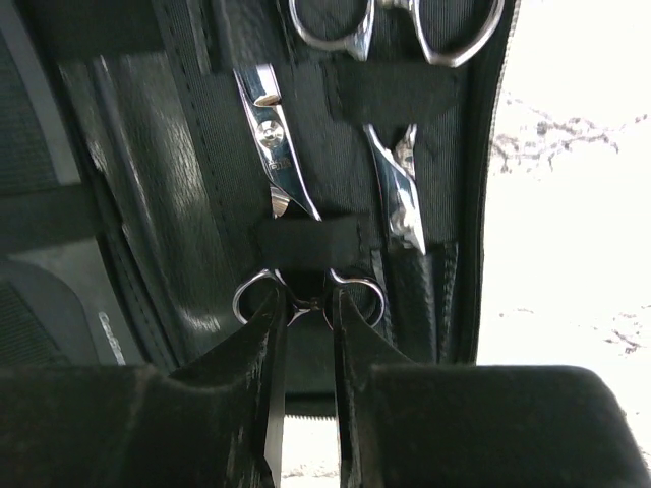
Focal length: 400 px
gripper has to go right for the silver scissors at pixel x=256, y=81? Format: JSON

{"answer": false}

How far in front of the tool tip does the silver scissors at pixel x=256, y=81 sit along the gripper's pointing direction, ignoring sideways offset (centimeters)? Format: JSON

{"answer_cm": 3.0}

